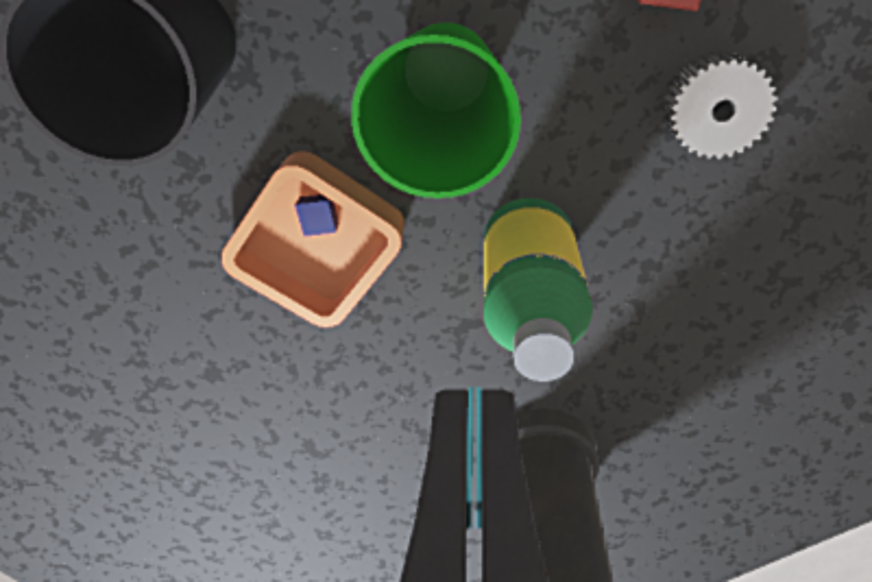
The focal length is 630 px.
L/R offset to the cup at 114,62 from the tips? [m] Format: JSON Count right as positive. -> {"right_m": -0.202}
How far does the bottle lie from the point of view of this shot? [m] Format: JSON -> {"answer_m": 0.333}
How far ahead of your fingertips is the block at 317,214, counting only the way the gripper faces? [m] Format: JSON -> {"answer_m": 0.264}
